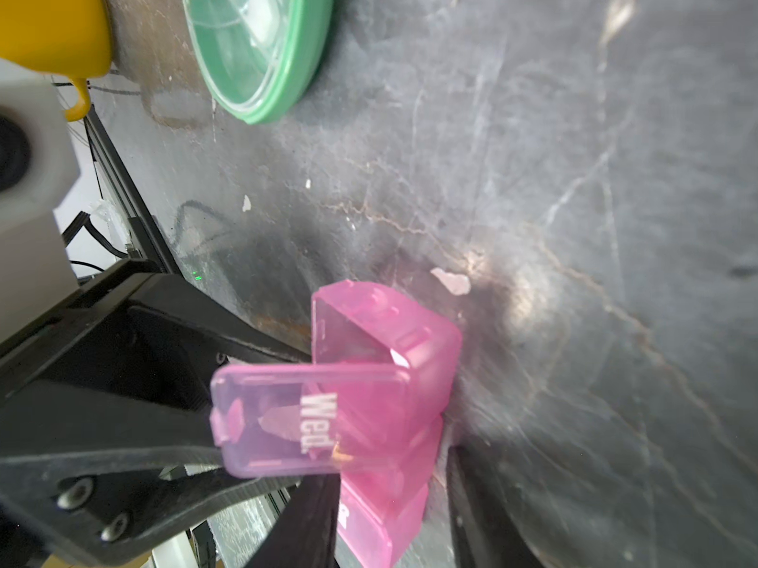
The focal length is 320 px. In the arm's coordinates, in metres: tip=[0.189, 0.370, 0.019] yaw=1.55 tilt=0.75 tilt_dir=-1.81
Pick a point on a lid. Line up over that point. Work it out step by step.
Lid: pixel (285, 421)
Where the gripper would land: (395, 462)
Gap right in the image ≈ -0.010 m
Gap up in the image ≈ 0.024 m
Image right, in the arm's axes = (cos(yaw), sin(yaw)) = (cos(1.55), sin(1.55)) = (0.021, 1.000)
Image up, in the arm's axes = (-sin(yaw), cos(yaw)) = (-1.000, 0.021)
Move = gap right × image right + gap up × image up = -0.010 × (0.021, 1.000) + 0.024 × (-1.000, 0.021) = (-0.024, -0.009) m
Target = tip + move = (0.189, 0.370) + (-0.024, -0.009) = (0.165, 0.361) m
Length of the move = √((-0.024)² + (-0.009)²) = 0.026 m
Lined up before the move (within 0.02 m)? 0.026 ≥ 0.02, so no
